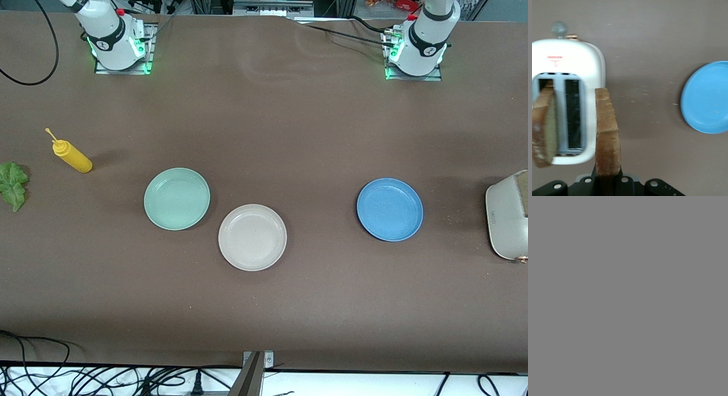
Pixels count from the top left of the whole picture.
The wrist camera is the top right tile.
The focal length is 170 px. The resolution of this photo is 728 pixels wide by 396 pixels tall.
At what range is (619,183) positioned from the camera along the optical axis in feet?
0.366

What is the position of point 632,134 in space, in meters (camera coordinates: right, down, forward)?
(0.007, 0.104, 0.484)

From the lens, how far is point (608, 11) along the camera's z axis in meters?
0.396

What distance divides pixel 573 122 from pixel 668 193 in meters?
0.235

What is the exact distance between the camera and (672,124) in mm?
492

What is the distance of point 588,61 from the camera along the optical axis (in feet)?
0.869

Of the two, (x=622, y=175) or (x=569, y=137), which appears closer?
(x=622, y=175)

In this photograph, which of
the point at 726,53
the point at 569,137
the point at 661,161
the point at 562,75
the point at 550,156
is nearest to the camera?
the point at 550,156

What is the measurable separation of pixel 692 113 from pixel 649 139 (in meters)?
0.140

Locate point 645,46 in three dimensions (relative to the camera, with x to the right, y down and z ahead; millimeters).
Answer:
(38, -127, 427)

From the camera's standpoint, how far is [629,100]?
456 mm

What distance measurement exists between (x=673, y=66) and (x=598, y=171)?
14.93 inches

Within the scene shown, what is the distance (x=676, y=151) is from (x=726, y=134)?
156 mm

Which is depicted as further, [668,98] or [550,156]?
[668,98]

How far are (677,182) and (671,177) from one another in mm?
30

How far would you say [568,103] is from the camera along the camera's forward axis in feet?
0.942

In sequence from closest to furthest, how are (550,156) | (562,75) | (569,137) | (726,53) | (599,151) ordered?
1. (599,151)
2. (550,156)
3. (562,75)
4. (569,137)
5. (726,53)

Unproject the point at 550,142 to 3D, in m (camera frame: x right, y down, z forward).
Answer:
(-0.116, 0.065, 0.241)

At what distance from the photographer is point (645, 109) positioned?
46.9 centimetres

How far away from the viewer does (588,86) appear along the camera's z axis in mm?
272

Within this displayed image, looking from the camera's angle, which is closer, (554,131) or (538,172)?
(554,131)

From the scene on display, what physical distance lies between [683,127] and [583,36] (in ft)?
1.190

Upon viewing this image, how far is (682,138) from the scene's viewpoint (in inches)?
19.97
